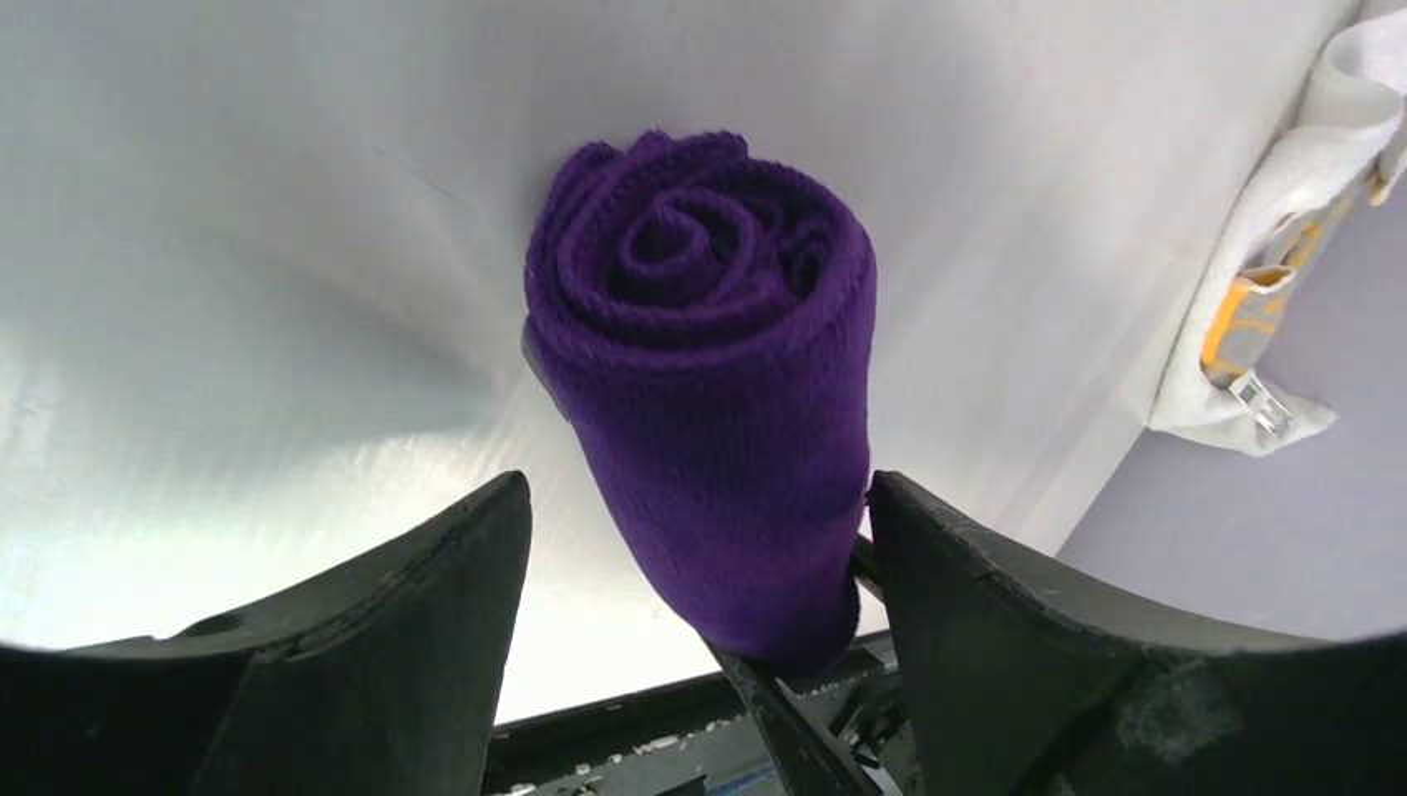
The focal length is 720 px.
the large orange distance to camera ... not visible
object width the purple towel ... 5.4 centimeters
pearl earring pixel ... not in this picture
